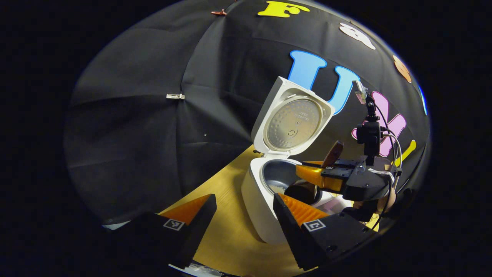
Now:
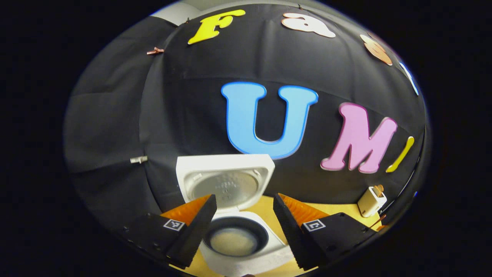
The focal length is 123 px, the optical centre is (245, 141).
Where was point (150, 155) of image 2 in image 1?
[188, 96]
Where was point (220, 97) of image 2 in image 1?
[288, 57]
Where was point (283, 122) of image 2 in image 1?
[334, 89]
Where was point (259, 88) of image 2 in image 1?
[321, 60]
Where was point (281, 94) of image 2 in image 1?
[336, 70]
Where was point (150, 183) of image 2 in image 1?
[177, 127]
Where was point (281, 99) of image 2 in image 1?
[336, 73]
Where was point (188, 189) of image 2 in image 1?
[275, 109]
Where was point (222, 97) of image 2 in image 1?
[290, 57]
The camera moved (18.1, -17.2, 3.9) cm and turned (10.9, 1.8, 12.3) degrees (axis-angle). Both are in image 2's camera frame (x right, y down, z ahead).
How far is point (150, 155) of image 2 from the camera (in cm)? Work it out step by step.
Match in image 1: (188, 96)
Lens distortion: too large to triangulate
Estimated depth ≈ 51.9 cm
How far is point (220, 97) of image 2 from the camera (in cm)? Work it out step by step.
Match in image 1: (288, 57)
Lens distortion: too large to triangulate
Estimated depth ≈ 43.3 cm
